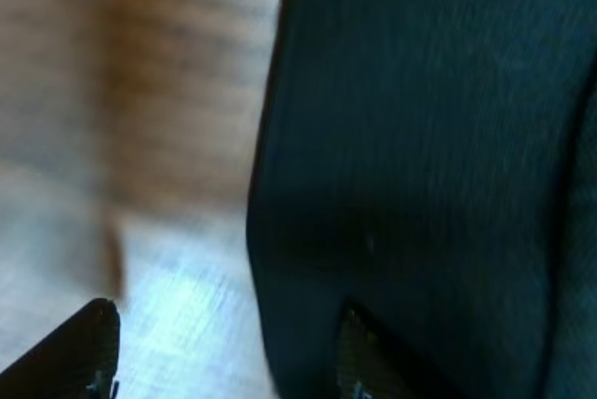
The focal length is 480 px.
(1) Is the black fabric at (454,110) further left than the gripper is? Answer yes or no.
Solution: no
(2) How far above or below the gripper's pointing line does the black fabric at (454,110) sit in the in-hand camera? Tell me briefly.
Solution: Target offset 38 mm up.
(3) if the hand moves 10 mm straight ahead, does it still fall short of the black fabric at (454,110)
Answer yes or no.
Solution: yes
